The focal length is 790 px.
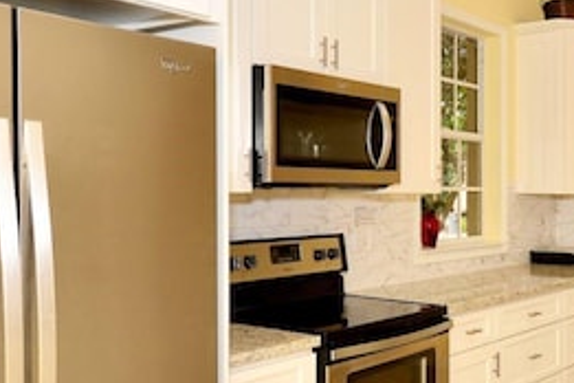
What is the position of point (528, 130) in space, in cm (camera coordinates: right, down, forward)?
(145, -37, 461)

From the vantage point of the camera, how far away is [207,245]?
203cm

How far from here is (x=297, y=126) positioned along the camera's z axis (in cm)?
275

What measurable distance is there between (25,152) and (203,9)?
664mm

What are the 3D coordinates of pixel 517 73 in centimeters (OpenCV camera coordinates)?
(139, -71, 464)

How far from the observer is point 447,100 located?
448cm

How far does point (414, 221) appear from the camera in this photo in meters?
3.85

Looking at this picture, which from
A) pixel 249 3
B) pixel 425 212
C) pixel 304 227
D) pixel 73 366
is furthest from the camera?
pixel 425 212

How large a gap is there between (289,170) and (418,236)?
138 centimetres

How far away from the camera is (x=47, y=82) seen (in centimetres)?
172

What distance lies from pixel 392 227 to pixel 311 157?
1068mm

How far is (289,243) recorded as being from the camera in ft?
10.2

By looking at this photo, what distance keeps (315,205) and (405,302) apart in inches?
23.5

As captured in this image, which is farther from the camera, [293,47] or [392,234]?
[392,234]

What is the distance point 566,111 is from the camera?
14.7 ft

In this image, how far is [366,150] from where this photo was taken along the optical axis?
9.81ft

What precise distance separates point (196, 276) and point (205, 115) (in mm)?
394

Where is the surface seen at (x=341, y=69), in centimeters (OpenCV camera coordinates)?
(21, -46, 300)

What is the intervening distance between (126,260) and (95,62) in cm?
44

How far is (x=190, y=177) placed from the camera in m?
1.99

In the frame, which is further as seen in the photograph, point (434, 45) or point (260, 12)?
point (434, 45)

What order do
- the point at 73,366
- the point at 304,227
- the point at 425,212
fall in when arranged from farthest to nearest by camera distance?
the point at 425,212 → the point at 304,227 → the point at 73,366
